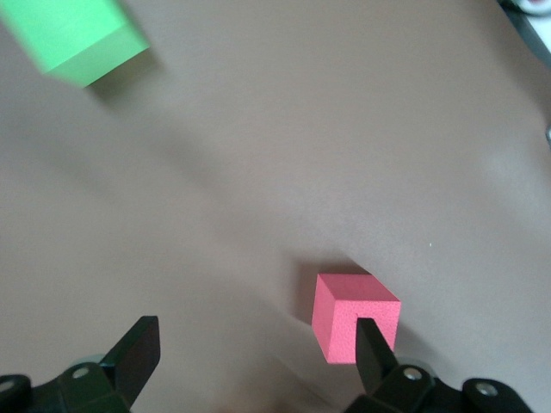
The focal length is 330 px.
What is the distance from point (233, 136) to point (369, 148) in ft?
0.43

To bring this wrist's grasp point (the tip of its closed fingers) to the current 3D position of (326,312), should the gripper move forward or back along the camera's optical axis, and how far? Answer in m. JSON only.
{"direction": "forward", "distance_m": 0.135}

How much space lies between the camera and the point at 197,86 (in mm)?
288

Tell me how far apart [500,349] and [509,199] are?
0.18 meters

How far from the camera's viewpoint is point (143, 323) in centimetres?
13.9

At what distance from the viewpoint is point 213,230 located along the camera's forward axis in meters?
0.31

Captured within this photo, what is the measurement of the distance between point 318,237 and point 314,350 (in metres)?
0.12

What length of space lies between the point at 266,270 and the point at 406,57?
24.2cm

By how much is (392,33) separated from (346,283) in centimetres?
23.5

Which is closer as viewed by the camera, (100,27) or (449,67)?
(100,27)

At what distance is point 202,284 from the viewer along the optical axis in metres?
0.32

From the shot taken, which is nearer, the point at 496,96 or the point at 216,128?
the point at 216,128

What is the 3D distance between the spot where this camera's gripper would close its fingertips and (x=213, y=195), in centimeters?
17.0

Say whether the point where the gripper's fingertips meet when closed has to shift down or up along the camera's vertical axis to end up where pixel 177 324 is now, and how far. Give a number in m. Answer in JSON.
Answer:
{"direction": "down", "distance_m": 0.051}

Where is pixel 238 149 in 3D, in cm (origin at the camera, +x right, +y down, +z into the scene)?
(-3.6, -5.5, 30.3)

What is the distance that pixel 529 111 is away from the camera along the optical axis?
0.34 m

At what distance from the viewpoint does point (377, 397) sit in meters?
0.09

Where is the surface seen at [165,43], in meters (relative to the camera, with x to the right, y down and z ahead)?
(-0.094, -0.140, 0.278)

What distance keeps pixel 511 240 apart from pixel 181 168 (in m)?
0.36

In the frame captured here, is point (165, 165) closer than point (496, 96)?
Yes

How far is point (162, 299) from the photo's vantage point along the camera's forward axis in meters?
0.32

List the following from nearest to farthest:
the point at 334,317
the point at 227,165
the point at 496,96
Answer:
the point at 334,317
the point at 227,165
the point at 496,96

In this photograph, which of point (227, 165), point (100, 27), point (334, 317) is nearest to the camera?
point (100, 27)

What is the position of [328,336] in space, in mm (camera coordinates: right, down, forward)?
(44, 110, 289)

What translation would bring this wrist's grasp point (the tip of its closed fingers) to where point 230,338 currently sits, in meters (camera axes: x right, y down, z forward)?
(-0.038, 0.069, 0.174)

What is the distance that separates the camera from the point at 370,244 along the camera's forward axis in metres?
0.34

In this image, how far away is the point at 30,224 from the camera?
0.954 feet
